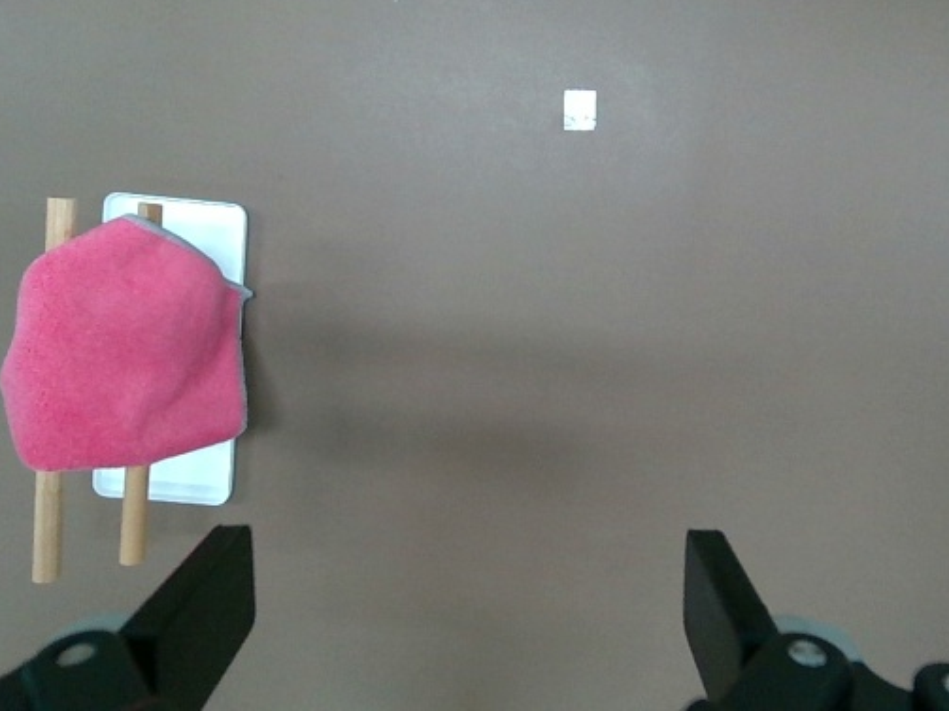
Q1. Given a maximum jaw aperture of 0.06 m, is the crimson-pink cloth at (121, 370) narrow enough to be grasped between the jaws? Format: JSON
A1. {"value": false}

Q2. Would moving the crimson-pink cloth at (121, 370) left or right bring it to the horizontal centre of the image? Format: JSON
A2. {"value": "right"}

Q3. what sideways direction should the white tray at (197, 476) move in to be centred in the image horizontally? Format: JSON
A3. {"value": "right"}

